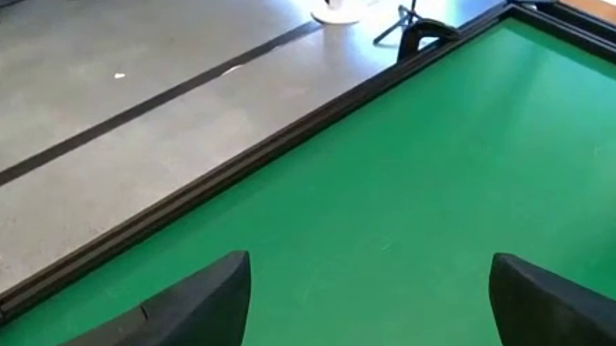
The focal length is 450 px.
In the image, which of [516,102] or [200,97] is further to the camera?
[200,97]

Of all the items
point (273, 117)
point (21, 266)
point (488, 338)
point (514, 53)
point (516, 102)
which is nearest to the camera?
point (488, 338)

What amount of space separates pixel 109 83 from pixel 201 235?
1.81m

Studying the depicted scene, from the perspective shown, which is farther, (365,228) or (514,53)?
(514,53)

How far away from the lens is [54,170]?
1.65m

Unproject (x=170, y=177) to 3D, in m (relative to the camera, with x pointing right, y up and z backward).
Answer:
(-0.497, -0.017, -1.628)

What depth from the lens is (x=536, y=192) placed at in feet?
1.58

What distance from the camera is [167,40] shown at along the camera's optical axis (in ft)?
7.37

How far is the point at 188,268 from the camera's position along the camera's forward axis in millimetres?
419

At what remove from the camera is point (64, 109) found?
6.201 feet

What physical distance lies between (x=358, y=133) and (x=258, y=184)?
0.14 metres

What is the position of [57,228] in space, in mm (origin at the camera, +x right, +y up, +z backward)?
(-823, -183, -1470)

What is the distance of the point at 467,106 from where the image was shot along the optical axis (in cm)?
57.9

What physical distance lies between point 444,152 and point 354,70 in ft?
5.35

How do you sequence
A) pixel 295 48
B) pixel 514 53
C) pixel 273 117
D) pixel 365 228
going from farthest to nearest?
1. pixel 295 48
2. pixel 273 117
3. pixel 514 53
4. pixel 365 228

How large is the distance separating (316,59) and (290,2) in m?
0.56

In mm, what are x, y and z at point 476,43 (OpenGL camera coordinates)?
(255, 195, -680)

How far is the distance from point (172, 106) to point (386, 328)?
170.2 centimetres

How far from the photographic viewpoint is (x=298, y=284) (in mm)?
408

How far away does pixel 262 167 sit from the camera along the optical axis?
1.661 ft

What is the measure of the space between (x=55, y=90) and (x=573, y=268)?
6.956ft

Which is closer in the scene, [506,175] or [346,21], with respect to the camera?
[506,175]

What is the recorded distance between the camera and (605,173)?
50.2cm
